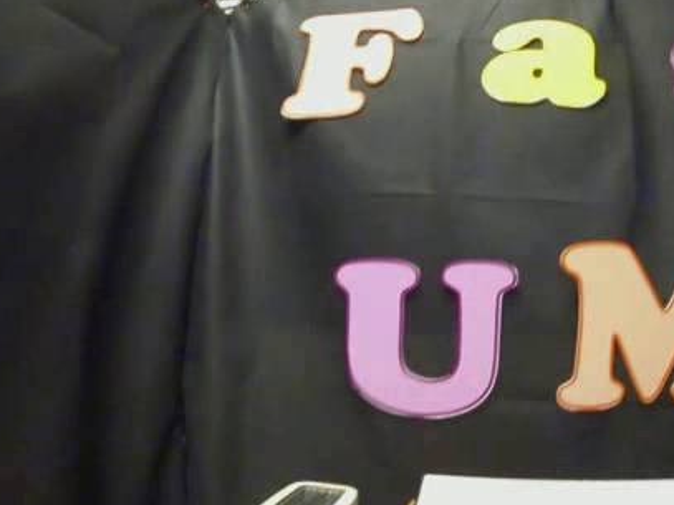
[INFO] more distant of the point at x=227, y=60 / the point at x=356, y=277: the point at x=227, y=60
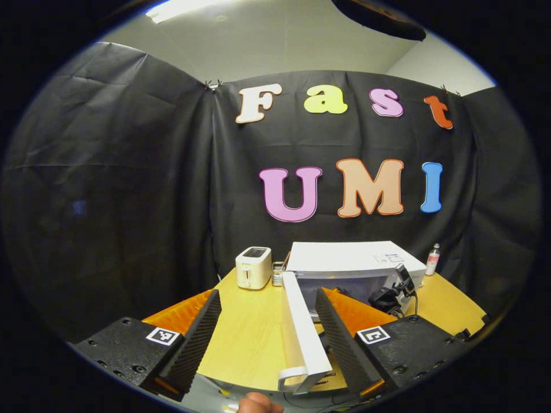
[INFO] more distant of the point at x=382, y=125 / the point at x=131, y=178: the point at x=382, y=125
